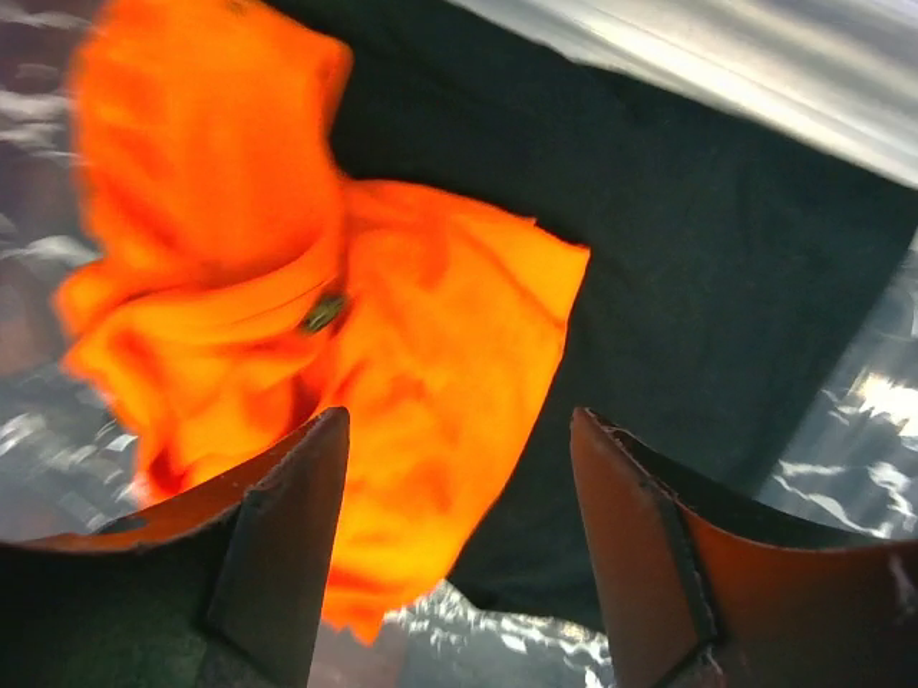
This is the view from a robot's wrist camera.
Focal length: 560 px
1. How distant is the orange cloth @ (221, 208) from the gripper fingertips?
11.5 cm.
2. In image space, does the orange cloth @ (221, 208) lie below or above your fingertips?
Above.
